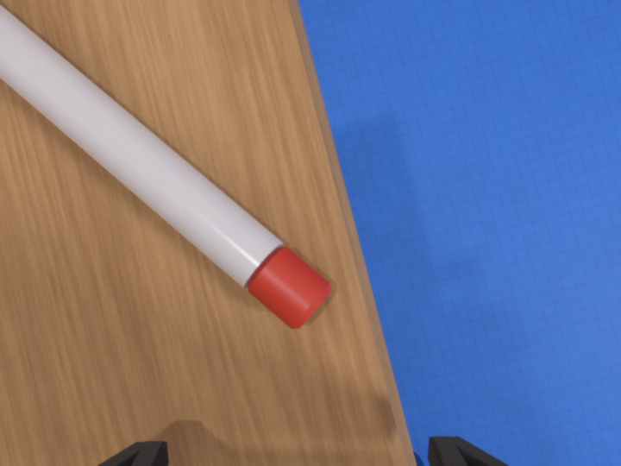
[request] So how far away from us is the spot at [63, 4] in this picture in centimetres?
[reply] 10.7 cm
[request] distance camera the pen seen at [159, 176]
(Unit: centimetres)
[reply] 9.3 cm
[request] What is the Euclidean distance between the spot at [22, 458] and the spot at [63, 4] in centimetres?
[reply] 9.1 cm
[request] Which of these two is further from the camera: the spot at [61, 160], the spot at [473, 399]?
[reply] the spot at [473, 399]
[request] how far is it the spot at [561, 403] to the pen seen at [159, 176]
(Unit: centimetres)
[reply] 75.0 cm
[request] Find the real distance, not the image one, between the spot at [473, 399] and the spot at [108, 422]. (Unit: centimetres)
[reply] 70.0 cm
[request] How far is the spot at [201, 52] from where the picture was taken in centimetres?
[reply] 10.2 cm
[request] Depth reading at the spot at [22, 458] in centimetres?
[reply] 11.0 cm
